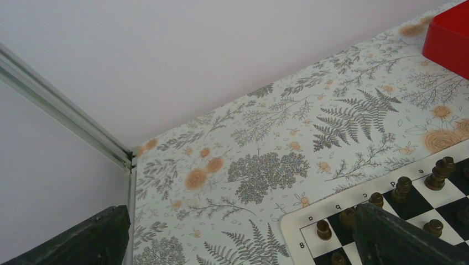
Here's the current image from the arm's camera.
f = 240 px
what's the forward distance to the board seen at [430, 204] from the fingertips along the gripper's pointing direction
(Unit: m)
0.143 m
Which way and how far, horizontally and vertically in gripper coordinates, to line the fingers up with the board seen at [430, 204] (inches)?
8.7 in right; 4.7 in down
